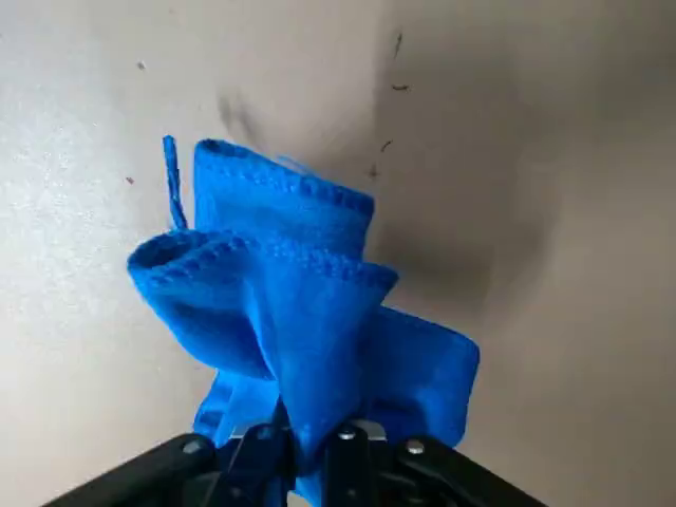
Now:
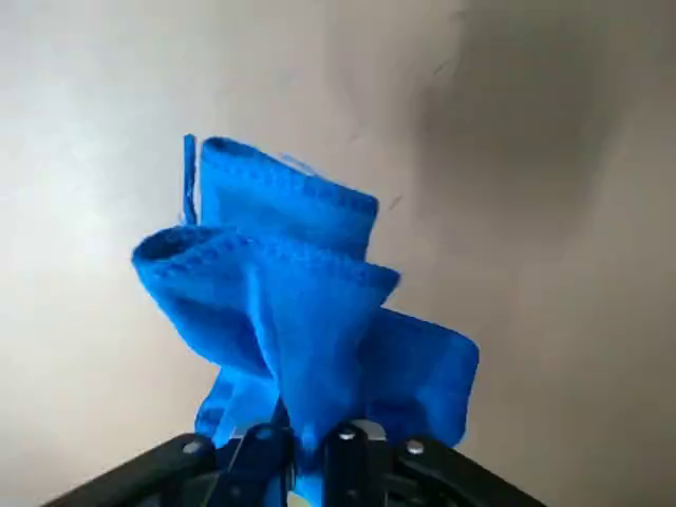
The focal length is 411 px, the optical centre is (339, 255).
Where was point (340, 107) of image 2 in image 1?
hidden
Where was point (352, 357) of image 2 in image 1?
on the gripper
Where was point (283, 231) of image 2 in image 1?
moved
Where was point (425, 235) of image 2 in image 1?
hidden
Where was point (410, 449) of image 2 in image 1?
on the gripper
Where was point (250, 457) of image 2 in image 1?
on the gripper
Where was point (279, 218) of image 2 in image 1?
moved
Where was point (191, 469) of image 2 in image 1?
on the gripper
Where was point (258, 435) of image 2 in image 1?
on the gripper
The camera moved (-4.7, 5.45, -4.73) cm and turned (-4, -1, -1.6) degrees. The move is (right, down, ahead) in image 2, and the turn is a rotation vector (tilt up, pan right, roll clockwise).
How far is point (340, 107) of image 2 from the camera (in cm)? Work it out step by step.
In image 1: hidden, so can't triangulate
Depth by eye ≈ 27.1 cm
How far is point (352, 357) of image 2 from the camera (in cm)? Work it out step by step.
In image 1: it moves with the camera, so can't triangulate
Depth by eye ≈ 11.7 cm
